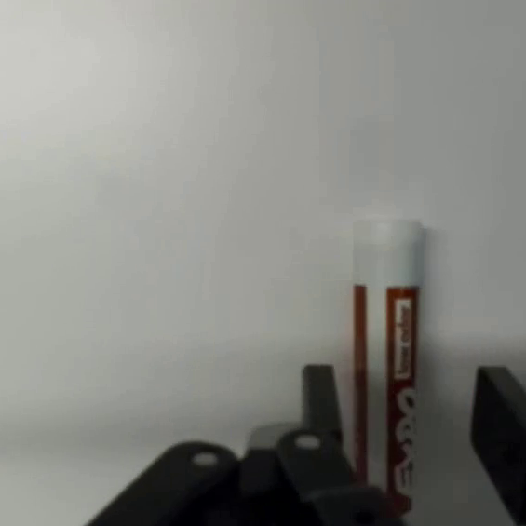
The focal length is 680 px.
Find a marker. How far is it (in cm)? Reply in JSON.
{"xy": [388, 239], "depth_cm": 18.2}
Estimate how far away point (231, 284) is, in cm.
19.5
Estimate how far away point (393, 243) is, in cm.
18.2
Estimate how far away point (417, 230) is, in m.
0.185
